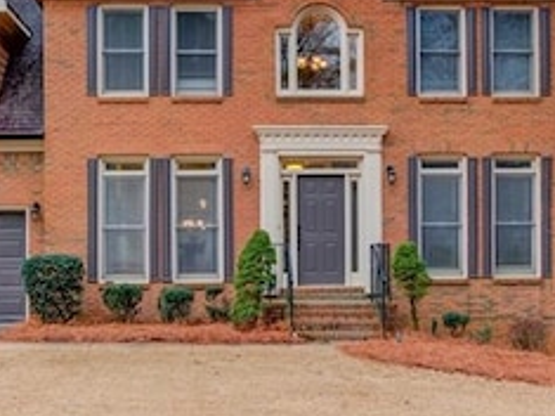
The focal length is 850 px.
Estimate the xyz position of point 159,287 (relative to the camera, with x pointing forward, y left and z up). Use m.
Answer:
(14.24, 2.00, -1.32)

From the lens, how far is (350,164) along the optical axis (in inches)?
585

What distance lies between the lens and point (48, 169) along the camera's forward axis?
45.8ft

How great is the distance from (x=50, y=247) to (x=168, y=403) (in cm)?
647

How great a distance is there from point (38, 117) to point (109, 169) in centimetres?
201

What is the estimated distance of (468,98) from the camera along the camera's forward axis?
1519 cm

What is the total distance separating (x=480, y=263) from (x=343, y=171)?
8.97 feet

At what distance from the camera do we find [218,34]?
14.4 m

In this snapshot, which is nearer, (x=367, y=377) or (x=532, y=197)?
(x=367, y=377)

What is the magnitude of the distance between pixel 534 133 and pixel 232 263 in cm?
564

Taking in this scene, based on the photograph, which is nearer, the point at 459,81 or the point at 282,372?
the point at 282,372

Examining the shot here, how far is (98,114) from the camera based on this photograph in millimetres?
14100

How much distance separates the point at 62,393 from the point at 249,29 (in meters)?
7.92

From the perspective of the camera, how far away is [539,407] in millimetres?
8951

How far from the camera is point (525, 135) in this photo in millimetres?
15401

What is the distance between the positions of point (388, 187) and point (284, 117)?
2112 mm

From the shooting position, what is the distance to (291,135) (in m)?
14.5

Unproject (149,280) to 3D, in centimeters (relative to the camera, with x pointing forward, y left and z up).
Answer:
(1423, 216, -120)

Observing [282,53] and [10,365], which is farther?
[282,53]

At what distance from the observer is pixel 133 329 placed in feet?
42.5

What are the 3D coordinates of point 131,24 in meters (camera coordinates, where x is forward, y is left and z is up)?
(14.19, 2.50, 3.14)
